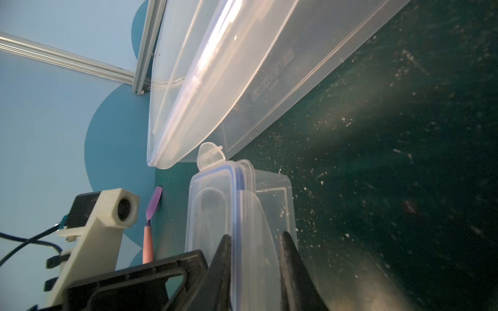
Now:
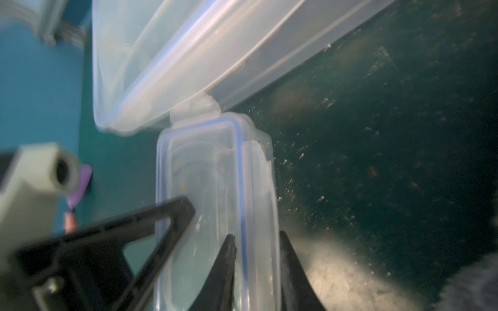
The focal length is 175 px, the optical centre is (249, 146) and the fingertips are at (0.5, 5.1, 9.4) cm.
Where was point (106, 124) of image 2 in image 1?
[151, 164]
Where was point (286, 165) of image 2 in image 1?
[306, 194]
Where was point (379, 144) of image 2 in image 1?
[414, 171]
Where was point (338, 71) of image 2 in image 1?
[355, 85]
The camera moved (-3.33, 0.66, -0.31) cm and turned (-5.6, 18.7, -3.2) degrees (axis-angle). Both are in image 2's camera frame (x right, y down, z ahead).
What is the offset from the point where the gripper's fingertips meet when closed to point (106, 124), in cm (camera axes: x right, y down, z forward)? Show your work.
Match in image 1: (151, 164)
Lens distortion: small
Corrected for the turn = (151, 164) rotated by (5.6, -18.7, 3.2) degrees = (55, 140)
Shift in x = 55 - 106 = -51 px
Pixels from centre = 55 - 249 = -194 px
Depth = (focal length * move right - pixels from centre * move ahead) / shift = (175 * (-3.33) - (-194) * (-0.31)) / (-51) = (-582.75 - 60.14) / (-51) = -642.89 / (-51) = 12.6 cm
Right of the camera = (x - centre x) * depth / focal length = (106 - 249) * 12.6 / 175 = -10.3 cm
Down from the camera = (y - centre y) * depth / focal length = (124 - 146) * 12.6 / 175 = -1.6 cm
From the fingertips = (right, down, depth) - fingertips = (-10.3, -1.6, 12.6) - (0.5, 5.1, 9.4) = (-10.8, -6.7, 3.2) cm
Is that point where the fingertips would close? no
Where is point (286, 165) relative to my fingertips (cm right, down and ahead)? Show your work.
Match in image 1: (306, 194)
Lens distortion: small
Corrected for the turn = (306, 194) rotated by (5.6, -18.7, 3.2) degrees = (244, 175)
Shift in x = 244 - 286 = -42 px
Pixels from centre = 244 - 249 = -5 px
Depth = (focal length * move right - pixels from centre * move ahead) / shift = (175 * (-3.33) - (-5) * (-0.31)) / (-42) = (-582.75 - 1.55) / (-42) = -584.3 / (-42) = 13.9 cm
Right of the camera = (x - centre x) * depth / focal length = (286 - 249) * 13.9 / 175 = 2.9 cm
Down from the camera = (y - centre y) * depth / focal length = (165 - 146) * 13.9 / 175 = 1.5 cm
From the fingertips = (right, down, depth) - fingertips = (2.9, 1.5, 13.9) - (0.5, 5.1, 9.4) = (2.4, -3.6, 4.5) cm
Is that point where the fingertips would close? no
